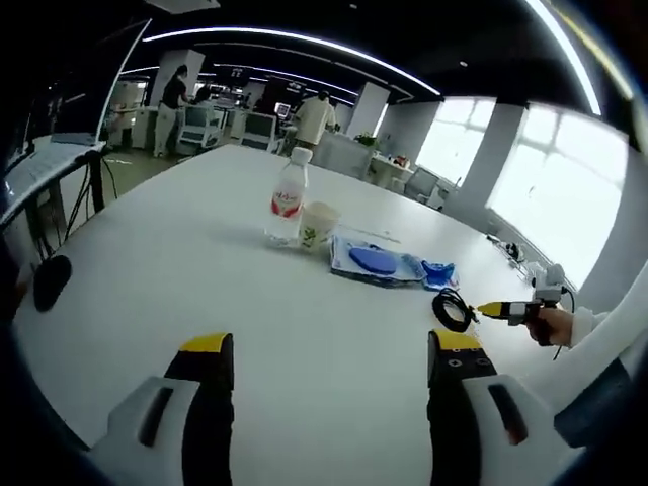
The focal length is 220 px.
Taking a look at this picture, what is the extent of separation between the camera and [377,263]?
1.380 feet

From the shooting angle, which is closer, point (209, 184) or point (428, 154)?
point (209, 184)

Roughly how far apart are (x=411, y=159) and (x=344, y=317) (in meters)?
5.02

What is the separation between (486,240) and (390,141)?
211.54 inches

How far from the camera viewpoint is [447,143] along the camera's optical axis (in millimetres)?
3351

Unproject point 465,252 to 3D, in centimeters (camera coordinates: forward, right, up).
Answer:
(75.8, 55.5, -4.8)

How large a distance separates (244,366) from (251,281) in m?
0.13

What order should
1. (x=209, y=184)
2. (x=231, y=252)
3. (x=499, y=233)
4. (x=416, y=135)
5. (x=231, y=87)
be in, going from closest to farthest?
(x=231, y=252)
(x=209, y=184)
(x=499, y=233)
(x=231, y=87)
(x=416, y=135)

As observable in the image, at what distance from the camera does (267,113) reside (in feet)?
7.94

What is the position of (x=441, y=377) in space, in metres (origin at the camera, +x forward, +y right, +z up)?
(0.066, 0.046, -0.056)

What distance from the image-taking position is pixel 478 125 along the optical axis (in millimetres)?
2542

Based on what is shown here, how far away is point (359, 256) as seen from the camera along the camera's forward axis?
0.42 m

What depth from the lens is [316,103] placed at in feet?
7.63

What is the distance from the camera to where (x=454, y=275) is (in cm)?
51.5

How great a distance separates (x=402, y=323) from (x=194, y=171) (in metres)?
0.68

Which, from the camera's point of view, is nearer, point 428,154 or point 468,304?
point 468,304

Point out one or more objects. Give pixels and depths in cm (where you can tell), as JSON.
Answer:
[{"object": "square pillar", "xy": [367, 109], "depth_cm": 501.9}, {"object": "tripod stand", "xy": [96, 188]}, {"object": "big white table", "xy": [152, 263], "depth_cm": 23.1}]

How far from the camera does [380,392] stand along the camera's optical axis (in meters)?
0.20
